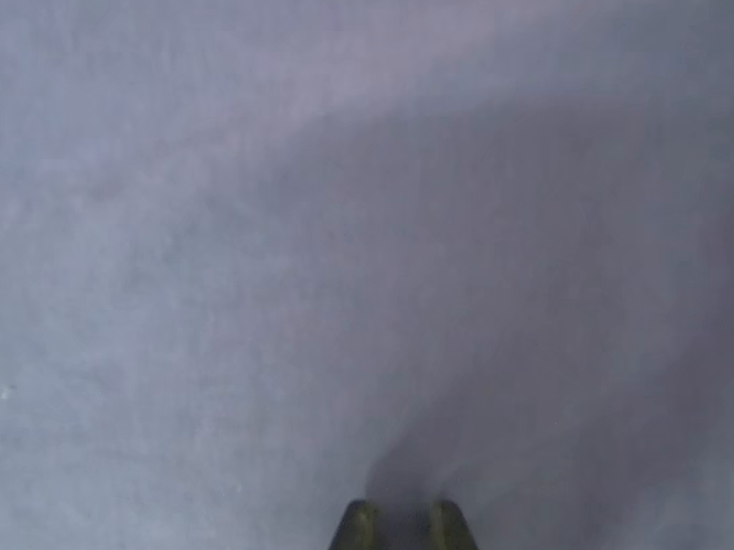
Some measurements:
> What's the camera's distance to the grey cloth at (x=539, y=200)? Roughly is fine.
4 in
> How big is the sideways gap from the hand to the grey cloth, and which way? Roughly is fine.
1 in to the right
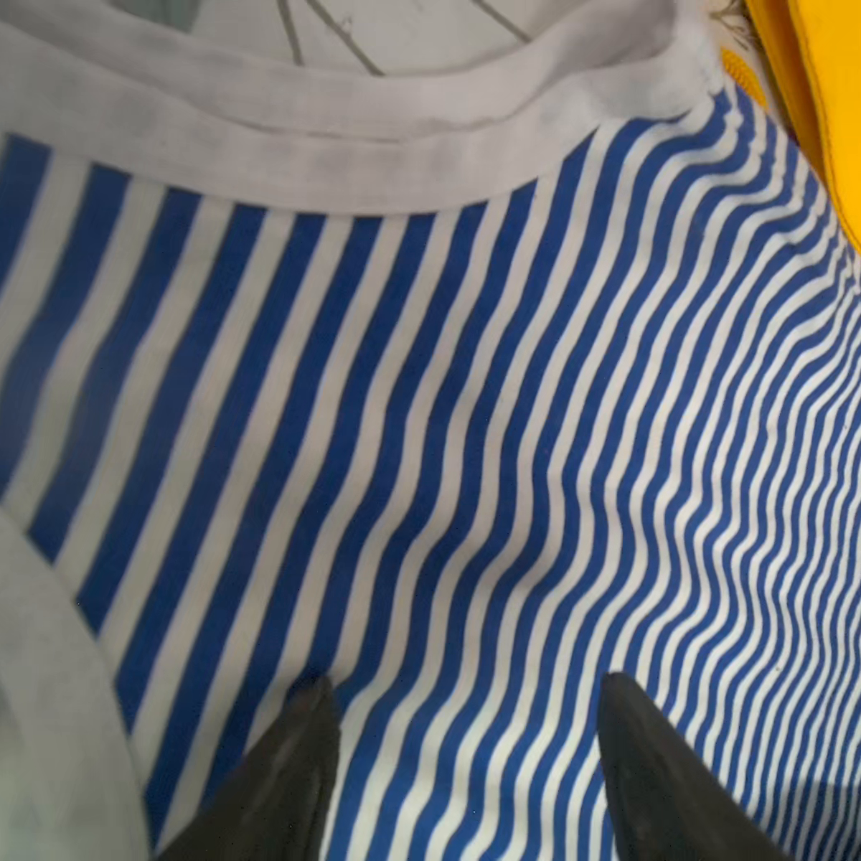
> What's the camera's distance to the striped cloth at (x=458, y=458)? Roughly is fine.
4 in
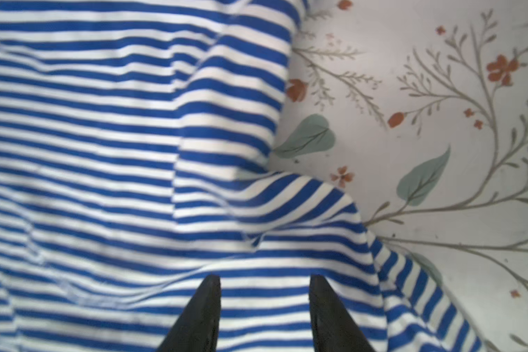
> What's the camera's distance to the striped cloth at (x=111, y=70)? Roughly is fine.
5 in
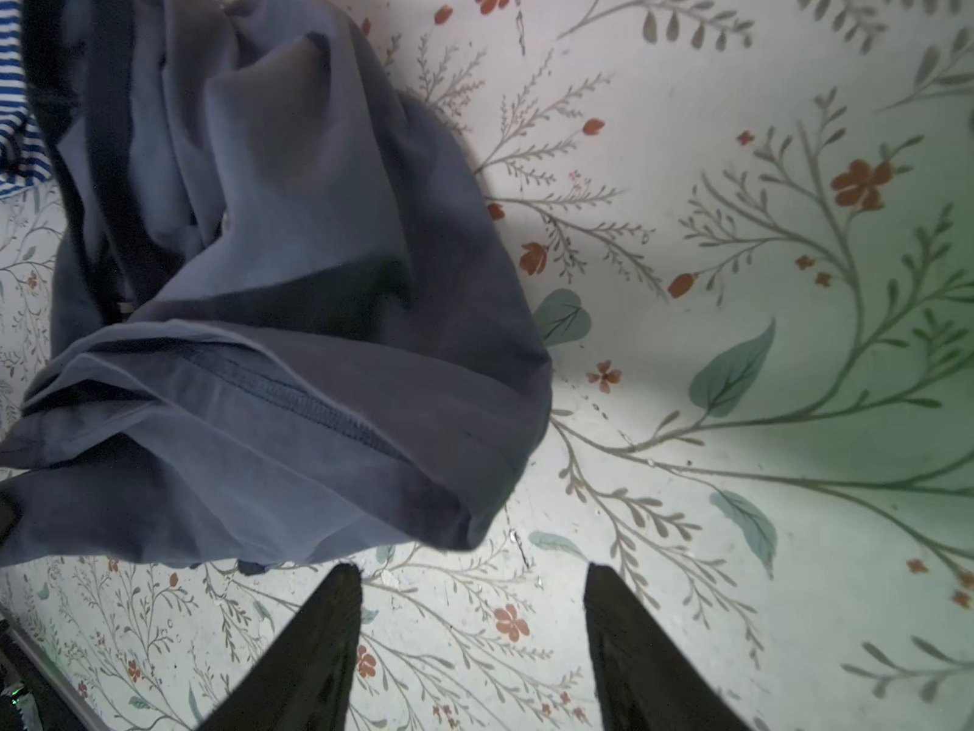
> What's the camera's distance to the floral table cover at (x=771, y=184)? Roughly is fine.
5 in
